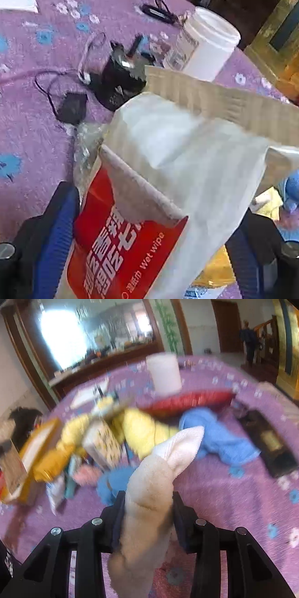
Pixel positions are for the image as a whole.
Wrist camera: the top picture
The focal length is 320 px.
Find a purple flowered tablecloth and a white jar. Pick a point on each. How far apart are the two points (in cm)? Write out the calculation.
Purple flowered tablecloth: pixel (25, 129), depth ≈ 28.3 cm
White jar: pixel (208, 51), depth ≈ 46.0 cm
Difference across the image ≈ 22.9 cm
Depth difference = 46.0 − 28.3 = 17.7 cm
Total distance = √(difference across the image² + depth difference²) = √(22.9² + 17.7²) = 28.9 cm
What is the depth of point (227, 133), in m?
0.100
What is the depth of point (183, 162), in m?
0.096
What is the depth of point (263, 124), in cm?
9.7
